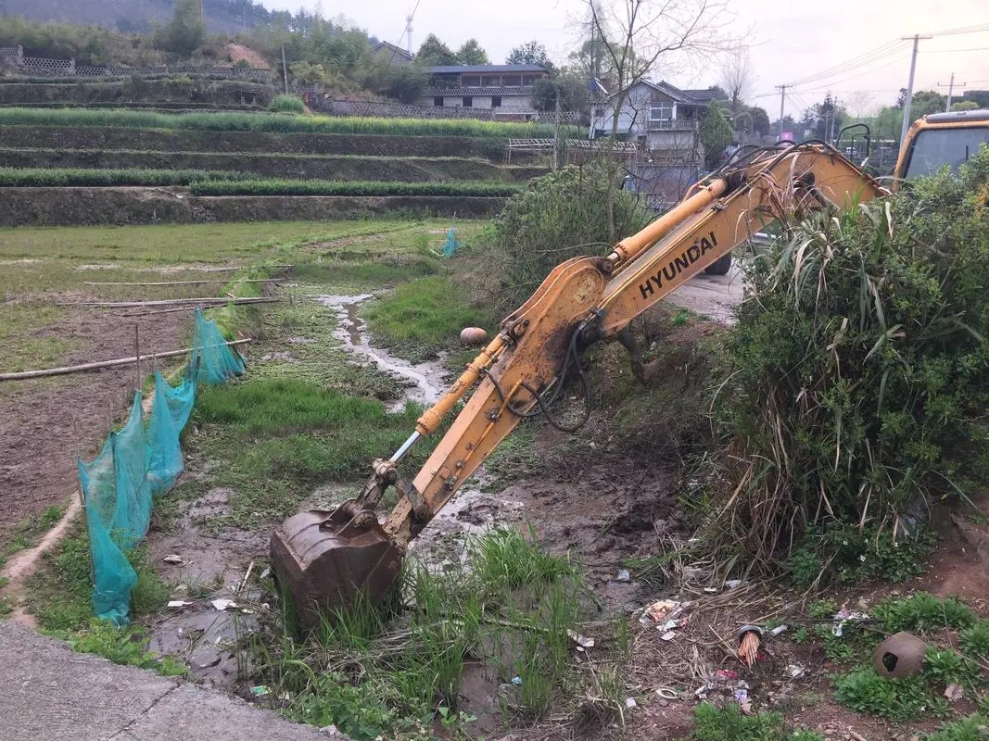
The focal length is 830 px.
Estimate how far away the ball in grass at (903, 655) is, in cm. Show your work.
Edge pixels: (874, 654), (925, 654)
True size ≈ 25.1 cm
Size in the image = 925 − 874 = 51 px
Depth = focal length × true size / size in the image = 830 × 25.1 / 51 = 408.5 cm
